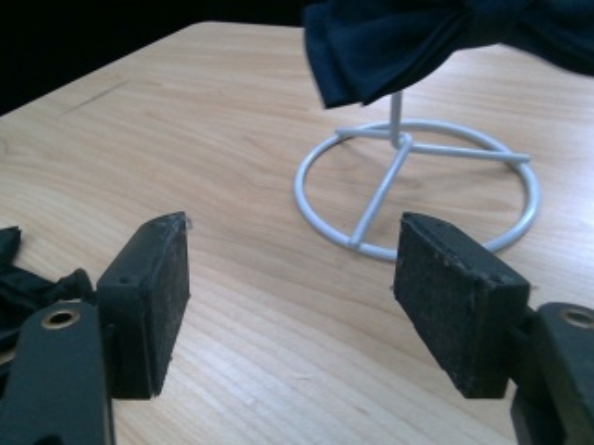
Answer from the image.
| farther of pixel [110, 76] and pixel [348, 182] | Pixel [110, 76]. |
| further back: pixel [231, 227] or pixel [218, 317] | Pixel [231, 227]. |
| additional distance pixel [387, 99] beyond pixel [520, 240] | 4.9 inches. |
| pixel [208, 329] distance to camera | 7.2 inches. |
